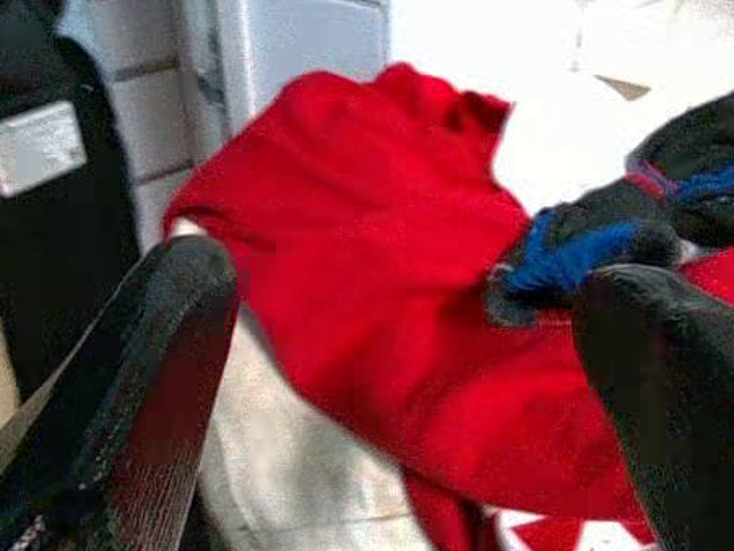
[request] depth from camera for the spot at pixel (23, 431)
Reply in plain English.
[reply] That's 6.1 cm.
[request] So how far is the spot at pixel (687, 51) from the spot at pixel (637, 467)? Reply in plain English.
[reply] It comes to 47.9 cm.
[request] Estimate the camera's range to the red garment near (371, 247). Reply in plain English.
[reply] Estimated at 26.1 cm.
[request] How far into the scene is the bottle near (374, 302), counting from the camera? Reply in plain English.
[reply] The camera can't see the bottle from here.
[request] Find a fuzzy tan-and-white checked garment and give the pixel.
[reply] This photo doesn't show any fuzzy tan-and-white checked garment.
